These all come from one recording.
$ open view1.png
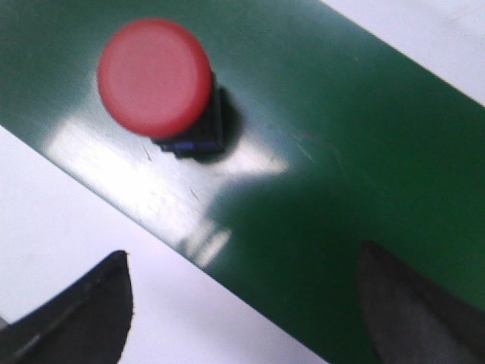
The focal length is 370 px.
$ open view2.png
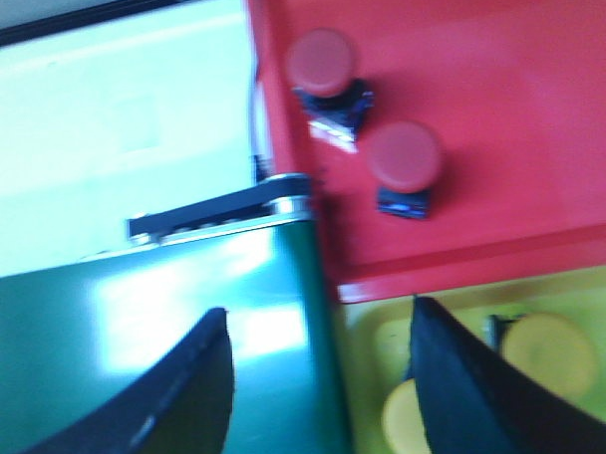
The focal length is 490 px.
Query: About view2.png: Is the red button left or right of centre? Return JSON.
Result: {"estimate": "right"}
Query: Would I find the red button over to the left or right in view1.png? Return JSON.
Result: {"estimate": "left"}
